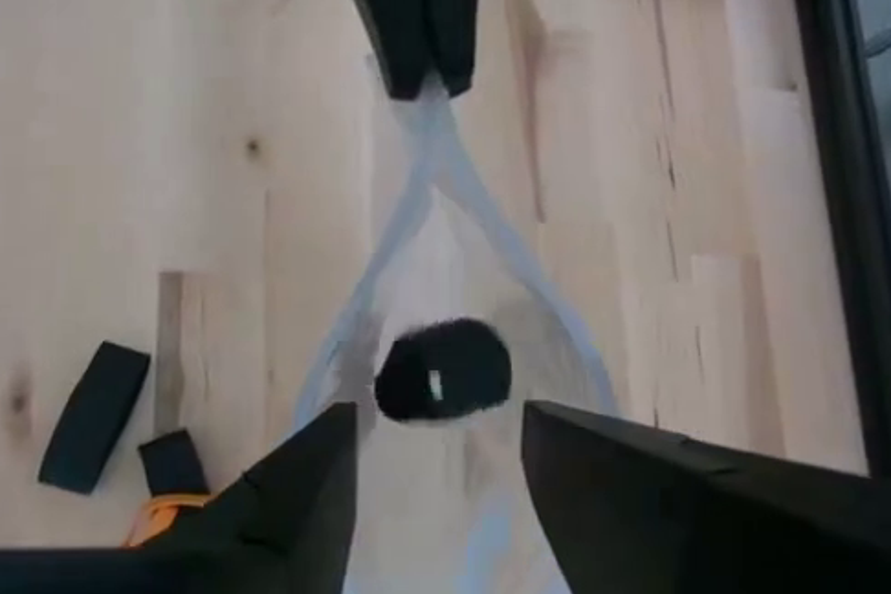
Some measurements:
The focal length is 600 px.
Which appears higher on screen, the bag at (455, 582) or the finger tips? the finger tips
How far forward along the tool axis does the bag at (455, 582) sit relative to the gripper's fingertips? about 4.1 in
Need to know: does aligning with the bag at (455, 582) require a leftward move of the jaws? no
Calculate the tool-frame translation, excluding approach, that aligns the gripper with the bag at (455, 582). right: 0.8 in, then down: 5.4 in
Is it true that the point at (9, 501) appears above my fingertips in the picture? no
